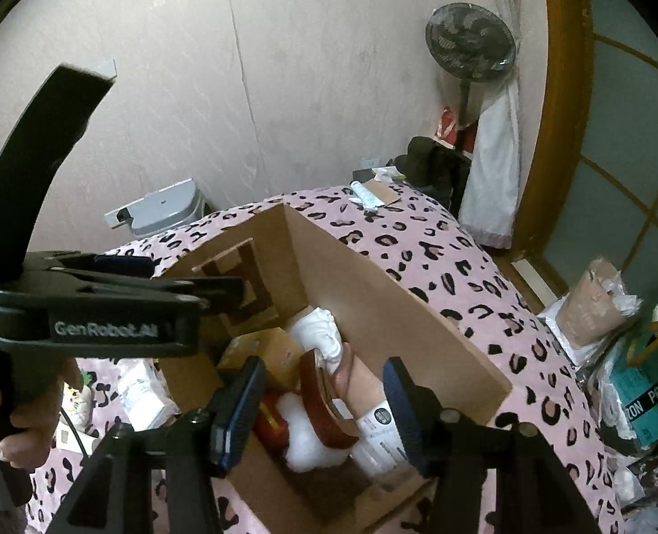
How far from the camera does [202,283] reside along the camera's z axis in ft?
0.39

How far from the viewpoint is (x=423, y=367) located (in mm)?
187

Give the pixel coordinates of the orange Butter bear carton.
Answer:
[265, 351]

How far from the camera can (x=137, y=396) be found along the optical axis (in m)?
0.24

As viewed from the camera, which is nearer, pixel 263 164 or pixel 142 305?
pixel 142 305

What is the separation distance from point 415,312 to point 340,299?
0.319ft

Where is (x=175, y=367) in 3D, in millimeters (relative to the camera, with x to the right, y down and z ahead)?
(-103, 65, 157)

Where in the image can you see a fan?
[468, 44]

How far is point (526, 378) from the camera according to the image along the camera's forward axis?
25.6 centimetres

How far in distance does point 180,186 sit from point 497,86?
1330mm

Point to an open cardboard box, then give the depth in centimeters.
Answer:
(374,301), 20.6 centimeters

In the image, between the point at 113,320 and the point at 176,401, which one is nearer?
the point at 113,320

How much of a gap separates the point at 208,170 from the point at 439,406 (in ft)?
4.05

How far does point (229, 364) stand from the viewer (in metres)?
0.26

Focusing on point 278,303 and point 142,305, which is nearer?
point 142,305

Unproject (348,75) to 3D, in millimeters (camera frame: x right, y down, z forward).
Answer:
(85, -799, 957)

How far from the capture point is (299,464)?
0.17 m

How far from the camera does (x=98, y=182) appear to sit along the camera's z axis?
2.978ft

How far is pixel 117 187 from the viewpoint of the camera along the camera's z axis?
96.3 centimetres

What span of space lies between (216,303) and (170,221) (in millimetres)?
875
